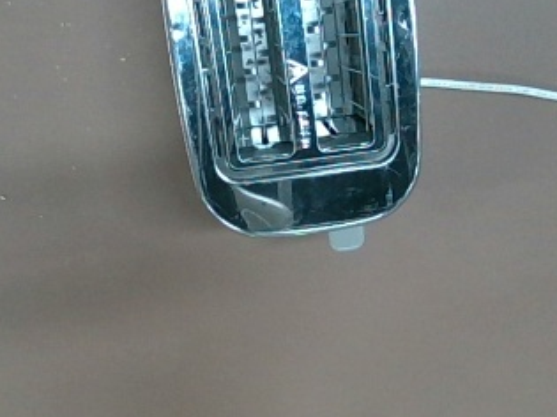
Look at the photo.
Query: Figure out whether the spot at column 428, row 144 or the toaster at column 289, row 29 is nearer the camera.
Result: Closer: the toaster at column 289, row 29
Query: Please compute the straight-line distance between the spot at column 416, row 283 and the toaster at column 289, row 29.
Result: About 0.320 m, straight-line.
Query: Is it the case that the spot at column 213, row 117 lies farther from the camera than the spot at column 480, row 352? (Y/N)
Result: N.
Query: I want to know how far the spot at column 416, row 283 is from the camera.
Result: Looks like 0.659 m.
